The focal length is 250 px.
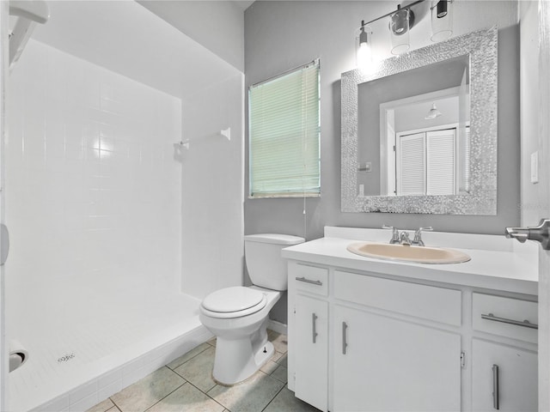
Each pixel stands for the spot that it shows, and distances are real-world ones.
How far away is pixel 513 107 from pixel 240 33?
1.96m

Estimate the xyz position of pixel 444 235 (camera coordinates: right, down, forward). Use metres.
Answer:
(0.87, 0.15, 1.30)

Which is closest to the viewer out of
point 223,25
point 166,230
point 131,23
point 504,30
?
point 504,30

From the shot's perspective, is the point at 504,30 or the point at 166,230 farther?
the point at 166,230

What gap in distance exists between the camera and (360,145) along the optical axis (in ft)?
5.22

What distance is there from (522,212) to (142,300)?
270 centimetres

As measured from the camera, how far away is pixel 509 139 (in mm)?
1183

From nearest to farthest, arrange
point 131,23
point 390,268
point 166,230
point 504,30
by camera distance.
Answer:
point 390,268, point 504,30, point 131,23, point 166,230

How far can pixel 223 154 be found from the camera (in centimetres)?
224

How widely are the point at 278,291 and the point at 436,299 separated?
103 cm

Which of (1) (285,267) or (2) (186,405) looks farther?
(1) (285,267)

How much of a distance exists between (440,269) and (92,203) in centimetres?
232

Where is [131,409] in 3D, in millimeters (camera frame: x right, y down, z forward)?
(-707, 1003, 1243)

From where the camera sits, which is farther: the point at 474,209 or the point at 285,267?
the point at 285,267

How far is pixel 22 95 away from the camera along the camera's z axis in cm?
166

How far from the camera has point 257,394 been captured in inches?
53.1

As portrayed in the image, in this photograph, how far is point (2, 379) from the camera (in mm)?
390

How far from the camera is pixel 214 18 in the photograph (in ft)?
6.13

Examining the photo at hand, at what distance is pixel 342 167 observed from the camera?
5.37 ft

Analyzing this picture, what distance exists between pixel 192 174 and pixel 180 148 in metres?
0.31

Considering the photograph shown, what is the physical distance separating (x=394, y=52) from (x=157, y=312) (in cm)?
261

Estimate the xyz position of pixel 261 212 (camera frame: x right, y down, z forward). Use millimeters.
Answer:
(-107, 52, 2041)

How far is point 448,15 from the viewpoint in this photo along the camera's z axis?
1283 millimetres
